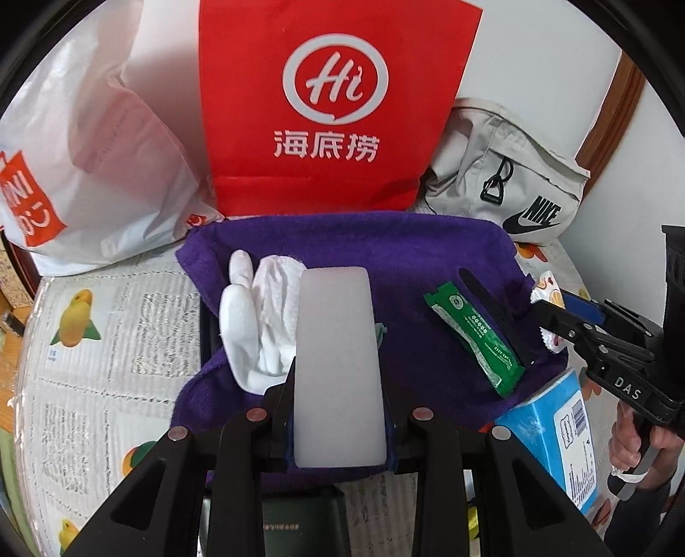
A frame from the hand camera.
From the viewpoint of this photo, the surface at <456, 172> is 10.9 inches away.
The surface at <489, 435> is at a depth of 2.5 inches.
The vector from the green sachet at <475, 339> to the red paper bag at <334, 107> has a length of 9.6 inches.
The range from the camera to the surface at <466, 190> is 10.9 inches.
The actual distance between the purple towel at <407, 253> and the surface at <456, 172> is close to 5.1 inches.
